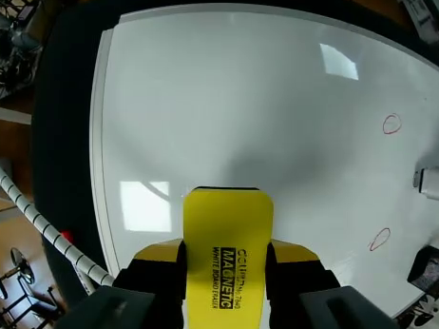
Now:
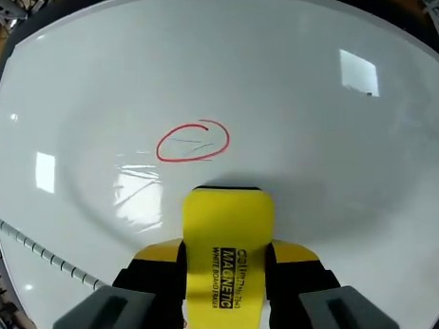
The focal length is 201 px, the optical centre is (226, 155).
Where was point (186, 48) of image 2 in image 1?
[379, 75]
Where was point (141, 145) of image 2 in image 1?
[377, 126]
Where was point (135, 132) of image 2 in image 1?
[373, 119]
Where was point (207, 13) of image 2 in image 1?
[377, 54]
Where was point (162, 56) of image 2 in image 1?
[371, 77]
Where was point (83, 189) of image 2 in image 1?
[348, 160]
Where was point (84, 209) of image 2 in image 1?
[349, 176]
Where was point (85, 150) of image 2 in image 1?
[348, 132]
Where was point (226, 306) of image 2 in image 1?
moved
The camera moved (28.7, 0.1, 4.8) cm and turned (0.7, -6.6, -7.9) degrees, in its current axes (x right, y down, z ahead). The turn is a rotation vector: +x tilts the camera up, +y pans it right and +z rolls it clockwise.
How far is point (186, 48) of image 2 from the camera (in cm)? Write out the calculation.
Same point in image 1: (379, 75)
Lens distortion: too large to triangulate
Depth by eye ≈ 13.5 cm
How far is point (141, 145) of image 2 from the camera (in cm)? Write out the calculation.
Same point in image 1: (377, 126)
Lens distortion: too large to triangulate
Depth by eye ≈ 13.6 cm
